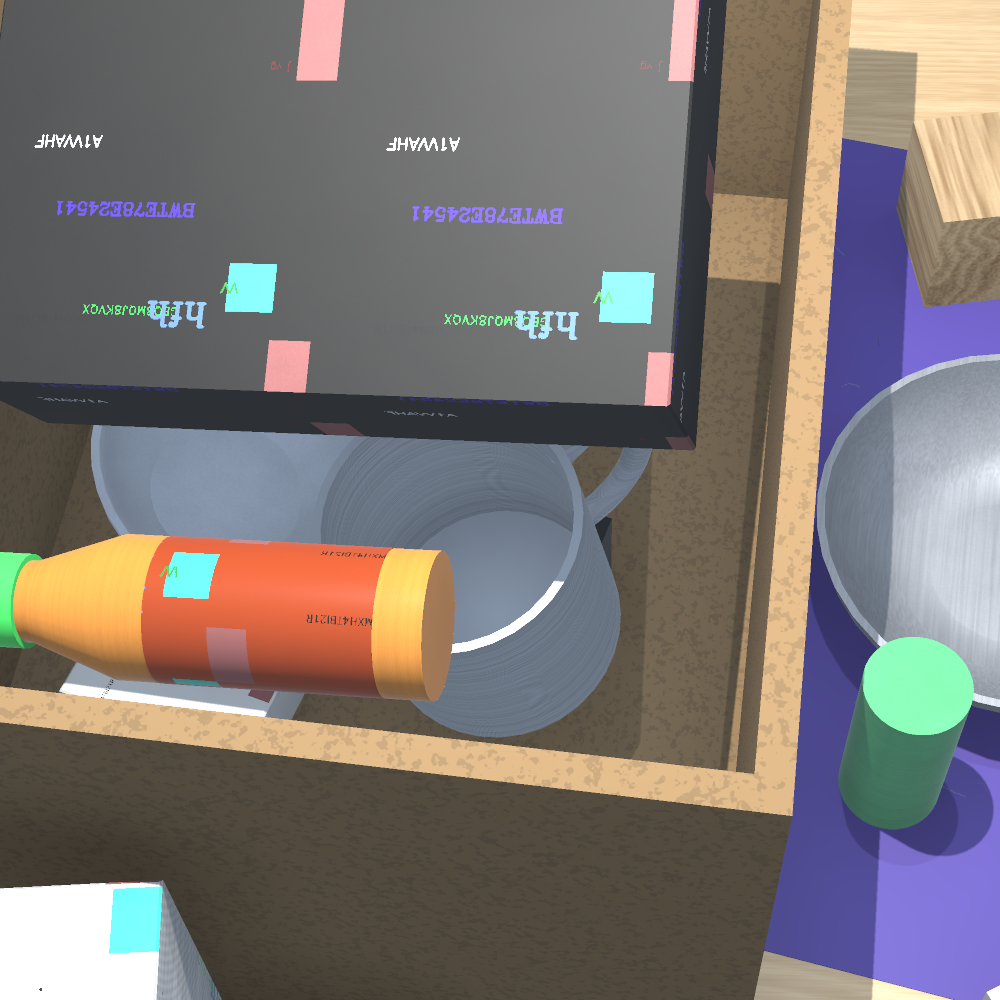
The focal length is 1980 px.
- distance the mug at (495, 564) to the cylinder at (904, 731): 6.5 inches
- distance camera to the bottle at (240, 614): 23.3 inches
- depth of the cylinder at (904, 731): 25.9 inches
